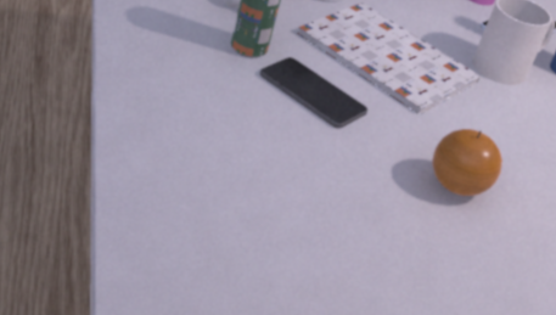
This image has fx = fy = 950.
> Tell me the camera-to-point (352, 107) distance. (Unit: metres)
1.24 meters
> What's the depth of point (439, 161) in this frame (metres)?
1.13 meters
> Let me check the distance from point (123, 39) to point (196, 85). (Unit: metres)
0.13 meters
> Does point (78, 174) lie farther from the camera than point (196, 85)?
yes
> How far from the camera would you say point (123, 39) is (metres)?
1.26 meters
